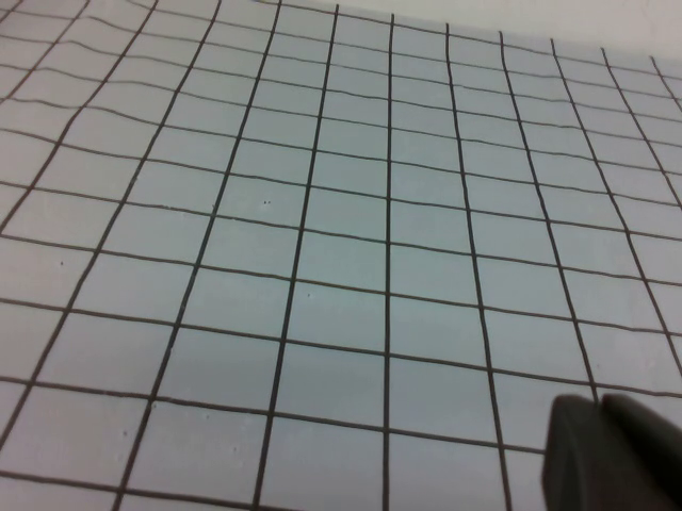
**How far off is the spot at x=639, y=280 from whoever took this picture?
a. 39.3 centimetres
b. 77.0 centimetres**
a. 39.3 centimetres

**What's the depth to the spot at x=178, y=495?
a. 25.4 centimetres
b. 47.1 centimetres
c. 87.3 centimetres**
a. 25.4 centimetres

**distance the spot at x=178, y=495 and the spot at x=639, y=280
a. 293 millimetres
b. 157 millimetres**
a. 293 millimetres

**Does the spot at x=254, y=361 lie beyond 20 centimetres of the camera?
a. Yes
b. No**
a. Yes

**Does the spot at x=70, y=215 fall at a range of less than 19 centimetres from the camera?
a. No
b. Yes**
a. No

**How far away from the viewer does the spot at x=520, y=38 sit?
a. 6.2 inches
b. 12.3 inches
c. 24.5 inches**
c. 24.5 inches

